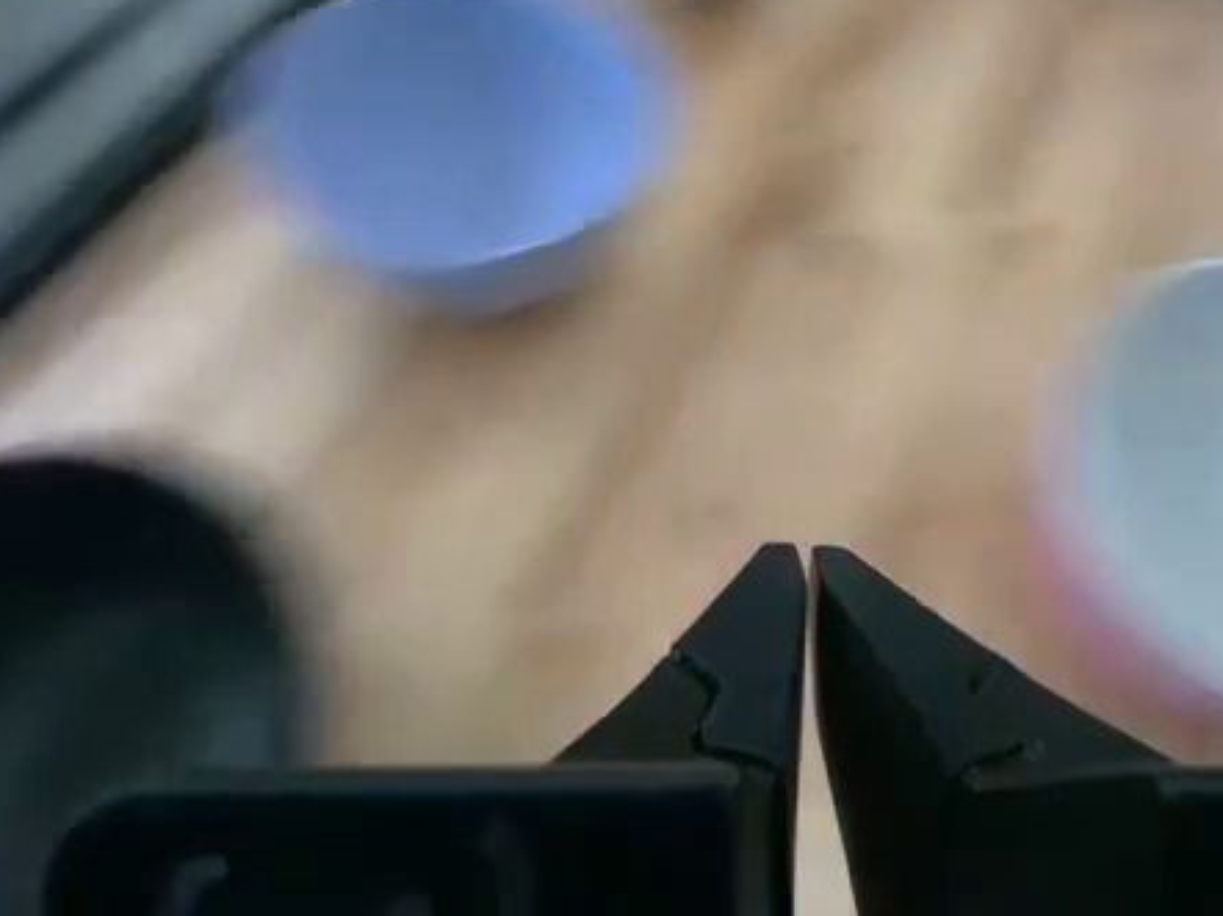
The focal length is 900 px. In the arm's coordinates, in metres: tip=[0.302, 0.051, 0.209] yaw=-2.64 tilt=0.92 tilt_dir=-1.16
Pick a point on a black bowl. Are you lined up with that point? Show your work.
Black bowl: pixel (67, 662)
Spot straight below the gripper: (680, 840)
Offset right in the image ≈ -0.200 m
Offset up in the image ≈ 0.048 m
Image right, in the arm's axes = (cos(yaw), sin(yaw)) = (cos(-2.64), sin(-2.64)) = (-0.877, -0.481)
Image up, in the arm's axes = (-sin(yaw), cos(yaw)) = (0.481, -0.877)
Move = offset right × image right + offset up × image up = -0.200 × (-0.877, -0.481) + 0.048 × (0.481, -0.877) = (0.198, 0.054) m
New position = tip + move = (0.302, 0.051) + (0.198, 0.054) = (0.500, 0.105) m
Distance to move = √(0.198² + 0.054²) = 0.205 m
Lined up (within 0.02 m)? 0.205 ≥ 0.02, so no
